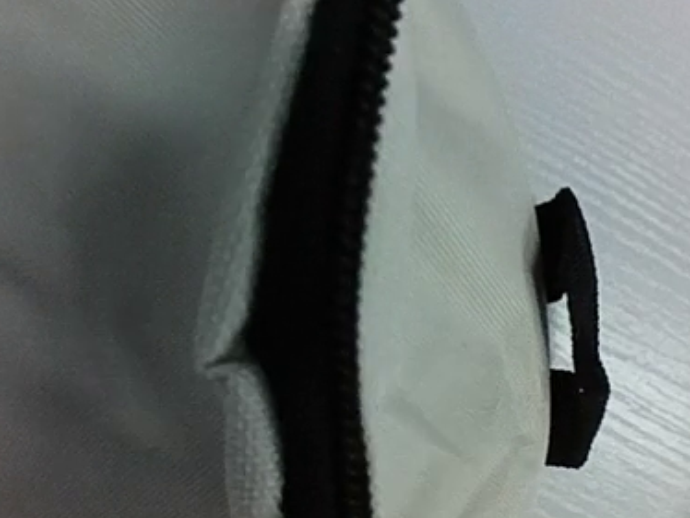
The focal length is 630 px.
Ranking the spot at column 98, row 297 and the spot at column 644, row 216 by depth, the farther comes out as the spot at column 644, row 216.
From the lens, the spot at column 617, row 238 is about 17 cm away.
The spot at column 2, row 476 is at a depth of 12 cm.
